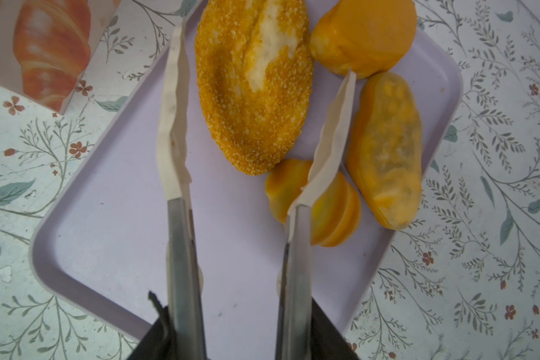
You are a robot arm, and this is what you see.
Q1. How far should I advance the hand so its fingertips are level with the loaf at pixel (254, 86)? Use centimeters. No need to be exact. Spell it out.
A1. Ten centimetres.

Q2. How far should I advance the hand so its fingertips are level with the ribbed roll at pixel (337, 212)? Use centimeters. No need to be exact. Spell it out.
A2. Seven centimetres.

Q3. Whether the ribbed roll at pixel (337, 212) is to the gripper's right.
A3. Yep.

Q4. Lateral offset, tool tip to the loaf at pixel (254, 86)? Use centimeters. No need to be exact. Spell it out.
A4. Right by one centimetre.

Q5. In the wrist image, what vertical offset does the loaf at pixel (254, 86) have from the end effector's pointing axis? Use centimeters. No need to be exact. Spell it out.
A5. Up by eight centimetres.

